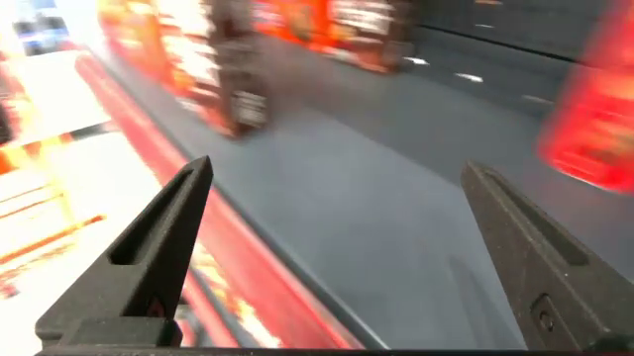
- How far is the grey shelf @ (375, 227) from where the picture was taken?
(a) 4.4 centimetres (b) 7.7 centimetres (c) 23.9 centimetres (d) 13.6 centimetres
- c
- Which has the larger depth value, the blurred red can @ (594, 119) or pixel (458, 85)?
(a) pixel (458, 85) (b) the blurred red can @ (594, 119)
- a
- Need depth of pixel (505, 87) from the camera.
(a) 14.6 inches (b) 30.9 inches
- a
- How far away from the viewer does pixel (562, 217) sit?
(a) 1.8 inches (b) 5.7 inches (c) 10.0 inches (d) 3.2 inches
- c
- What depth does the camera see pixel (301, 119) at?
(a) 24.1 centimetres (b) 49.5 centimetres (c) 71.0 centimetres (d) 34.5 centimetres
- d
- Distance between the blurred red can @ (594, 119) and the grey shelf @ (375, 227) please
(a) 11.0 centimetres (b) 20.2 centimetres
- b
